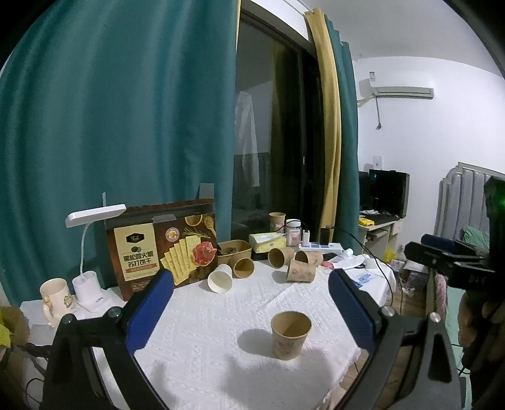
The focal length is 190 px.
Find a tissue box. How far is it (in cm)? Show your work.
Pixel: (262, 242)
Edges: (250, 244), (286, 240)
Span in pixels = sqrt((286 - 250)^2 + (244 - 240)^2) = 36 px
Actual span: about 13.8 cm
Depth = focal length * actual span / span in pixels = 190 * 13.8 / 36 = 72.8 cm
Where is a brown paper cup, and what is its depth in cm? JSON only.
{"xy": [292, 326], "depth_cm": 32.8}
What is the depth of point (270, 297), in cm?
50.7
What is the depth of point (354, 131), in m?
1.099
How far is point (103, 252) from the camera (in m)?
0.479
